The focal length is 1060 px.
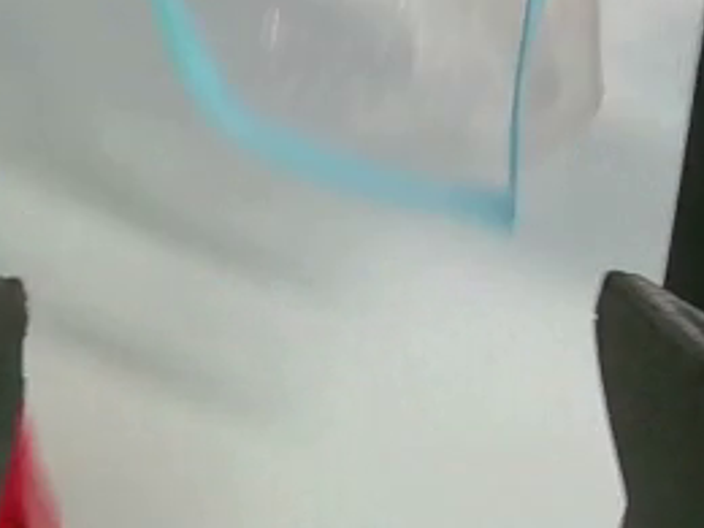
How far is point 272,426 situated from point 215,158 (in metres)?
0.102

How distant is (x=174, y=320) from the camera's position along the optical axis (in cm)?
37.5

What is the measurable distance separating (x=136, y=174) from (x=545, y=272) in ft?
0.541

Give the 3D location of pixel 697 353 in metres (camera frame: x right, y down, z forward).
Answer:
(0.037, 0.009, 0.114)

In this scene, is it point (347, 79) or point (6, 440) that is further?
point (347, 79)

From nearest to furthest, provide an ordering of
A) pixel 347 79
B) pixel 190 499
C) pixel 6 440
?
pixel 6 440 → pixel 190 499 → pixel 347 79

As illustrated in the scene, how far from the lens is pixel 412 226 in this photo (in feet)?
1.358

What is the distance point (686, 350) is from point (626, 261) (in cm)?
33.2

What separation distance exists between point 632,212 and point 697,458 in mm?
345

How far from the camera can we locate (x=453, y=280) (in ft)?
1.351

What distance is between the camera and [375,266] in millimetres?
404

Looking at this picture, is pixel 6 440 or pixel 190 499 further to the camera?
pixel 190 499

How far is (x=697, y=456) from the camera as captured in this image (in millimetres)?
114

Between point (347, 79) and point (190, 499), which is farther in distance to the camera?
point (347, 79)

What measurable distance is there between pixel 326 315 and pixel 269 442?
0.051 m

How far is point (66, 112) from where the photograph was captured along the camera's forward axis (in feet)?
1.266

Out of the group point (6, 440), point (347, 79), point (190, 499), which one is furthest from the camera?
point (347, 79)

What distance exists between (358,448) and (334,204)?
9.2 centimetres

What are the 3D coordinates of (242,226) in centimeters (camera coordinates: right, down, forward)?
(-4.1, -1.5, 39.3)

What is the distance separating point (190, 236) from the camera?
1.265ft

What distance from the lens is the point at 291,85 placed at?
1.345 feet

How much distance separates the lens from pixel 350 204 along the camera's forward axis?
16.07 inches

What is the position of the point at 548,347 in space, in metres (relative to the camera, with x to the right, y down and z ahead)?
(0.076, 0.032, 0.416)
